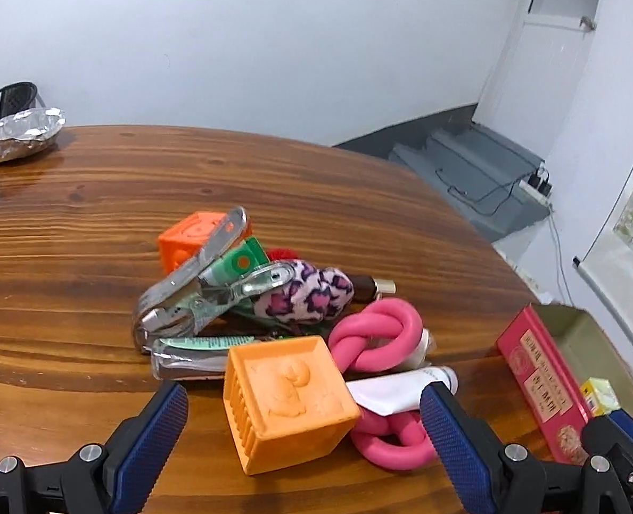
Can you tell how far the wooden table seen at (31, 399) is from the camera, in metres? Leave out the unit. 0.130
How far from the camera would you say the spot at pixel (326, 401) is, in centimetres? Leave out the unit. 14.8
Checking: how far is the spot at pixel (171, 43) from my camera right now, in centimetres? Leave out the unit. 132.9
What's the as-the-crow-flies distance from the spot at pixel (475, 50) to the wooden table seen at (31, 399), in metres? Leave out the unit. 2.326
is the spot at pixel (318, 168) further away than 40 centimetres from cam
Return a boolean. True
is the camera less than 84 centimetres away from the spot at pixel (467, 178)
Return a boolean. False
